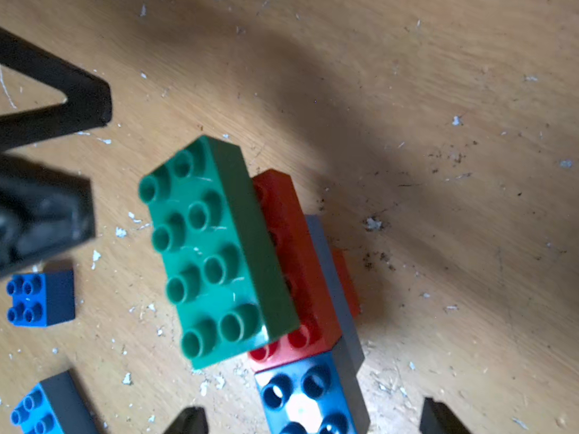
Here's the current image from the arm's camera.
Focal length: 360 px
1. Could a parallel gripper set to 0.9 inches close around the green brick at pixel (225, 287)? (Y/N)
N
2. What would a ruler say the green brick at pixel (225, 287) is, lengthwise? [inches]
approximately 2.4 inches
